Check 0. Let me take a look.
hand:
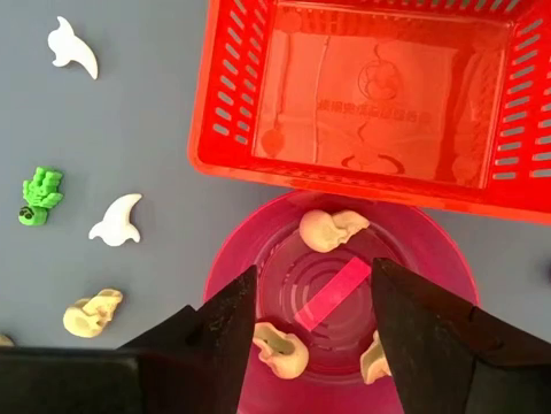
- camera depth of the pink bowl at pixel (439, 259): 0.17 m.
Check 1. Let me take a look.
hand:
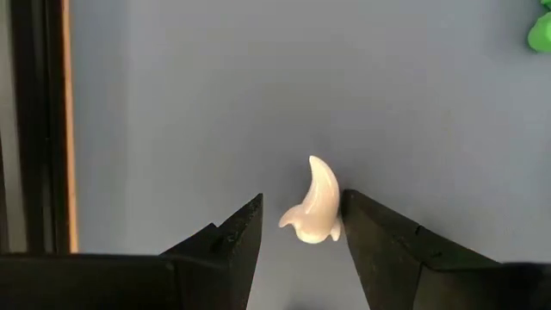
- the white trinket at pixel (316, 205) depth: 0.10 m.
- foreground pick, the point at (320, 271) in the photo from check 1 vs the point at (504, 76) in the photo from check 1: The point at (504, 76) in the photo from check 1.
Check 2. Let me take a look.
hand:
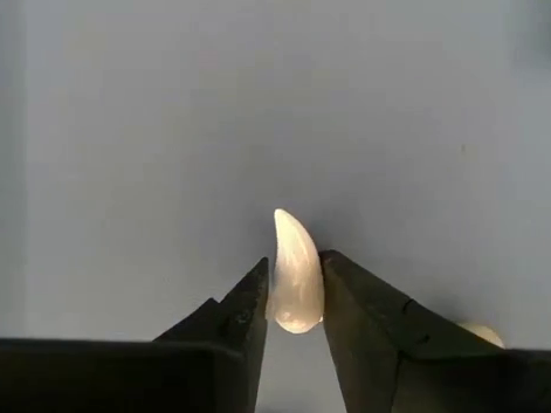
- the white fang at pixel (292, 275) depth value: 0.09 m.
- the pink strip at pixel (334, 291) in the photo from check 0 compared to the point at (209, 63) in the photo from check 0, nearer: The point at (209, 63) in the photo from check 0.
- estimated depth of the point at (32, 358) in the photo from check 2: 0.03 m.
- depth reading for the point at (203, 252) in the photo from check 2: 0.10 m.
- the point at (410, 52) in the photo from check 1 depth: 0.09 m.
